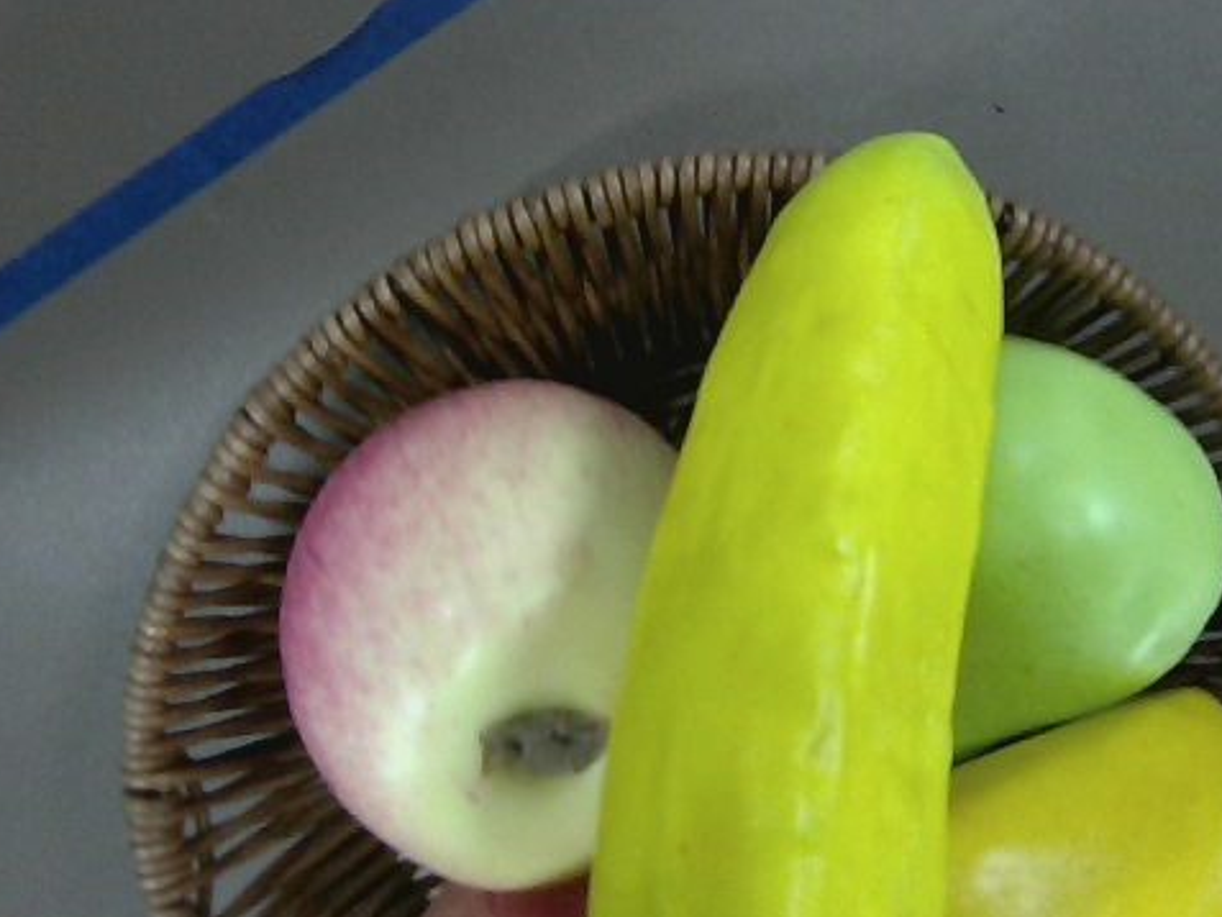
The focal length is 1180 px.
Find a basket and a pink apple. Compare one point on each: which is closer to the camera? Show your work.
Basket: pixel (595, 283), depth ~ 22.2 cm
Pink apple: pixel (464, 564), depth ~ 17.5 cm
Depths: 17.5 < 22.2
Closer: pink apple
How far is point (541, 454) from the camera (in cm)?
18.3
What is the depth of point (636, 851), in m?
0.128
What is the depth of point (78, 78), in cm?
23.6
